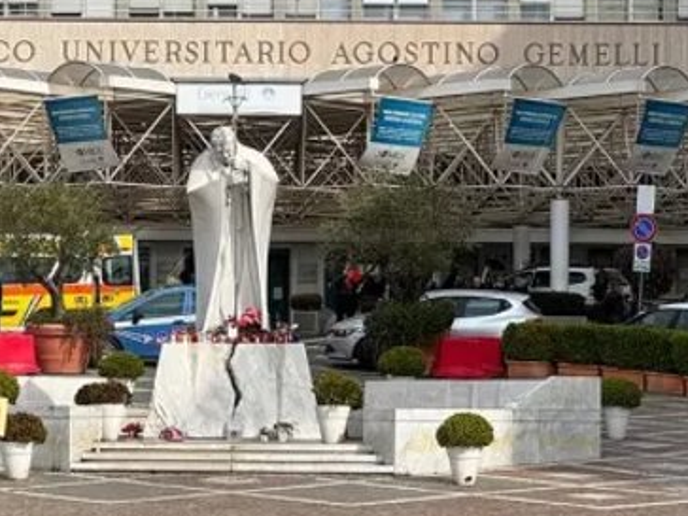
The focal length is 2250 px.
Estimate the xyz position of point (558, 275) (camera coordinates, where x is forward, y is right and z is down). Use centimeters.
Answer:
(4734, 445, 35)

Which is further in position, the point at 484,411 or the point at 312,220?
the point at 312,220

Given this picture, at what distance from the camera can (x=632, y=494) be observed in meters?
21.0

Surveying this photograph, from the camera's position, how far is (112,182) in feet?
155

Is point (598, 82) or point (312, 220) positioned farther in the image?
point (312, 220)

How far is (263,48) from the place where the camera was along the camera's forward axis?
181 feet

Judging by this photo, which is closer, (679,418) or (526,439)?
(526,439)

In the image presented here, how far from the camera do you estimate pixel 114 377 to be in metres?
27.4

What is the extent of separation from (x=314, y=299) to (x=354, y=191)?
11013 millimetres

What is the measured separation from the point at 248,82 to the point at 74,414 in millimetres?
24575

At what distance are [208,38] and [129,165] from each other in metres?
6.10

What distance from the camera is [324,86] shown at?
46273 mm

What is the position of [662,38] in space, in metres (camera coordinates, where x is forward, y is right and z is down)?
(55.61, 7.77, -5.37)

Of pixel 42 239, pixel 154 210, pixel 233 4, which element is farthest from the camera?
pixel 233 4

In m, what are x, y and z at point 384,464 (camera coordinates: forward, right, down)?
(22.70, 0.40, 2.06)

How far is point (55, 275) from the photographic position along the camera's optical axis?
113ft

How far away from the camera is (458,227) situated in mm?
38471

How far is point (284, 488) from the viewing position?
837 inches

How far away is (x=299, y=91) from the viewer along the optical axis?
152 feet

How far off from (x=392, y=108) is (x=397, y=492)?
24.4 meters

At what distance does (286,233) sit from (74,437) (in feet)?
109

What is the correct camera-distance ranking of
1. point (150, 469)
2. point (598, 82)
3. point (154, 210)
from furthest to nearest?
point (154, 210) → point (598, 82) → point (150, 469)

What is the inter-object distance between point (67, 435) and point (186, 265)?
31341 millimetres
